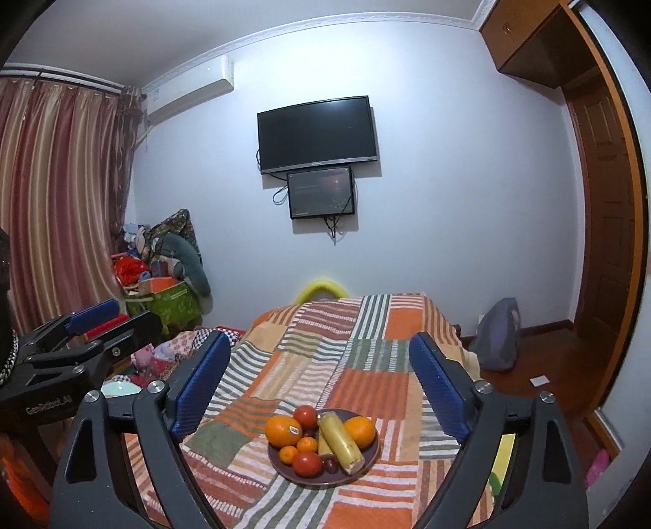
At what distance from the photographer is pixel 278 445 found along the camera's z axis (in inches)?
13.86

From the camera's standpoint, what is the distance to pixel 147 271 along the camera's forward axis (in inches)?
60.10

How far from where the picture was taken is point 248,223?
5.438 feet

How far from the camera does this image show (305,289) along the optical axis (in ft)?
5.50

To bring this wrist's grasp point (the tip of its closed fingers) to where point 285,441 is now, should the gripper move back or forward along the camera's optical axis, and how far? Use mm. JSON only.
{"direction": "forward", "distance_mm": 222}

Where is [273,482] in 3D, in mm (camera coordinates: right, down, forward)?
(-71, 336, 288)

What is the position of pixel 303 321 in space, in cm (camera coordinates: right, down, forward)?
(-4.9, 17.0, 81.4)

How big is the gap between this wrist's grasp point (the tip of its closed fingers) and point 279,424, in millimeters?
339

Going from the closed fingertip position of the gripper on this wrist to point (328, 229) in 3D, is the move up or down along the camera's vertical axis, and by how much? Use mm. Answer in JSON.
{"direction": "up", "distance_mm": 290}

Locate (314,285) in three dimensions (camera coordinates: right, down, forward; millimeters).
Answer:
(-26, 104, 1634)

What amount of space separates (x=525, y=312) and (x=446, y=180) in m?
1.17

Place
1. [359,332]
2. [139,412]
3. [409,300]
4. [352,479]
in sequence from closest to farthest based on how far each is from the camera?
[139,412], [352,479], [359,332], [409,300]

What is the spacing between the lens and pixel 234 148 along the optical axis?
155.9cm

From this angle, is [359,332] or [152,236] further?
[152,236]

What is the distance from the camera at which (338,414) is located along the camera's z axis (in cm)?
44.2

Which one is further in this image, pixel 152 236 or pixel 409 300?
pixel 152 236

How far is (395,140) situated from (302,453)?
5.195 ft

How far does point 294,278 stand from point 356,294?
42.4 centimetres

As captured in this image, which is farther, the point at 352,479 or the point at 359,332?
the point at 359,332

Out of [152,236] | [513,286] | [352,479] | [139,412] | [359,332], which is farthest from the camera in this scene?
[152,236]

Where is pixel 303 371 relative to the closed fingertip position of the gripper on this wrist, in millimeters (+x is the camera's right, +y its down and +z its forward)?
(-39, 229, 493)

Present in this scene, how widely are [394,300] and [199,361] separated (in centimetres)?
87.8

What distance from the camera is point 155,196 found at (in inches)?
69.66

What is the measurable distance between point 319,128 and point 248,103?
24.07 inches

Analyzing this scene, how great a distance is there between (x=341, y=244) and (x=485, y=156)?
1149 millimetres

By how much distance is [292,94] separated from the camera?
139.9 cm

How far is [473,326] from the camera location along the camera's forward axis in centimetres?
151.2
